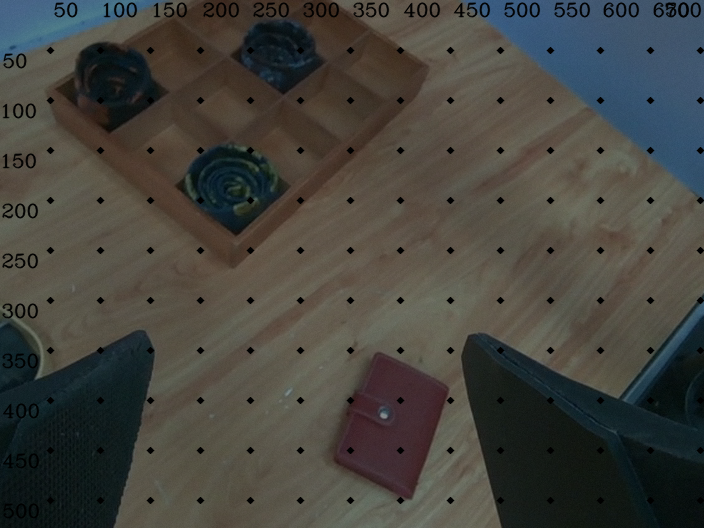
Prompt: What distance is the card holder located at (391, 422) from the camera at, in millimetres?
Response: 464

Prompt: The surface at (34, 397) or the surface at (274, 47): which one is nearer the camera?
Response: surface at (34, 397)

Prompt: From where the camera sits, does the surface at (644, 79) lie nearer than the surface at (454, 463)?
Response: No.

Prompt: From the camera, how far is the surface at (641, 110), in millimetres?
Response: 784

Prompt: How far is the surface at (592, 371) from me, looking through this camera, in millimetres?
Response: 565

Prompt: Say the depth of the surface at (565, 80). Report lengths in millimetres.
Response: 832

